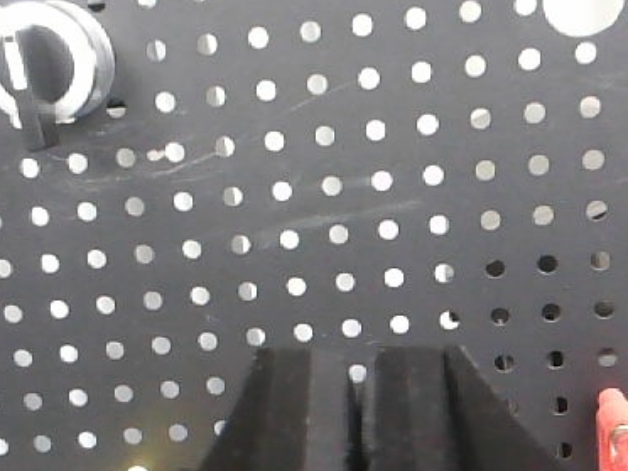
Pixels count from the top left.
Distance of point (362, 353) from the lens (inches)? Round it.
11 inches
Find the distance between the toggle switch seen at (48, 66) and the camera. I need it in inches. Round it.
10 inches
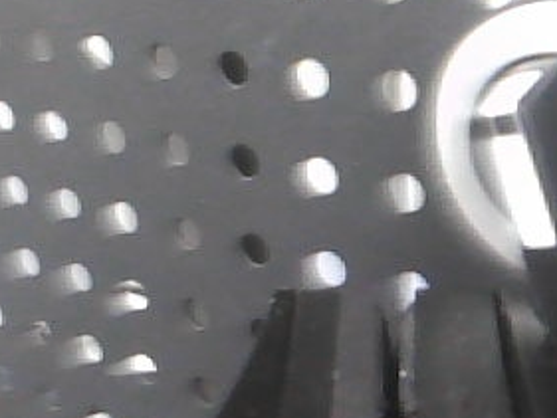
Distance of point (302, 203) from the lens (inches)? Round it.
6 inches
Find the distance between point (177, 115) and the camera. I need it in inches. Round it.
7 inches
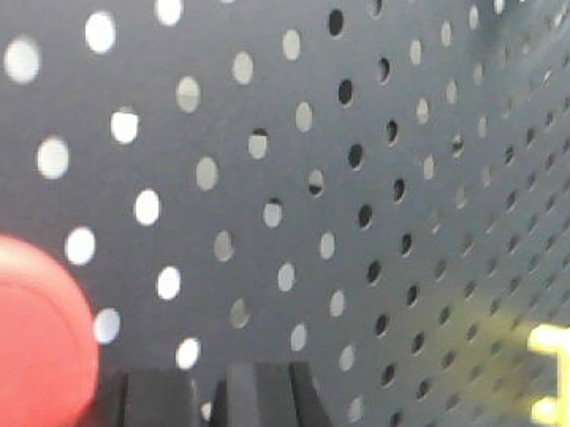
Distance of point (266, 200) from the lens (inches)? Round it.
6 inches
Find the distance between point (178, 353) and the camera. I need it in inches. Round it.
6 inches
